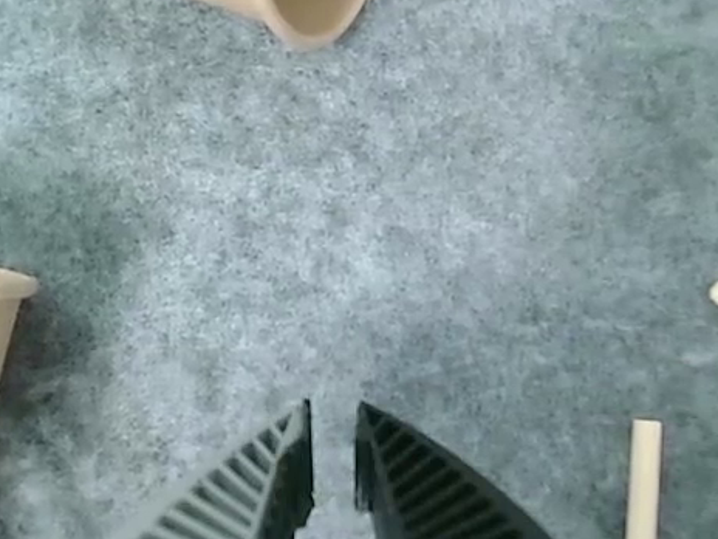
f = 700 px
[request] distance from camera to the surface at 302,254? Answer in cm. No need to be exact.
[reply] 16 cm
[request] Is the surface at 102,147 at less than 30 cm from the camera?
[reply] Yes
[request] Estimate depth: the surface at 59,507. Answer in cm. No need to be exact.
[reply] 16 cm
